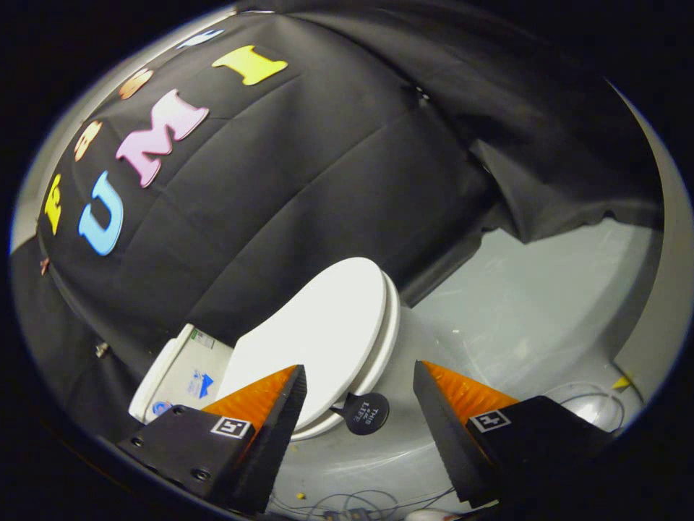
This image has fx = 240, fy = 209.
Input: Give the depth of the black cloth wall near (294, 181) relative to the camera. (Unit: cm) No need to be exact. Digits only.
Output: 65
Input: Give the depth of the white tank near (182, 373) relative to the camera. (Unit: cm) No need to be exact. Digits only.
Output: 36
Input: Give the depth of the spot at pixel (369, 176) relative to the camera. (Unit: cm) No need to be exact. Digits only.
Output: 68
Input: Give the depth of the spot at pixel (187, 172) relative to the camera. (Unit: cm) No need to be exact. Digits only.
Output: 58
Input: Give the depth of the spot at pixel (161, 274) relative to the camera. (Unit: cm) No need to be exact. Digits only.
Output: 64
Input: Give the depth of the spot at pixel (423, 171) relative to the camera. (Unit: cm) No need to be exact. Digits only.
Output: 70
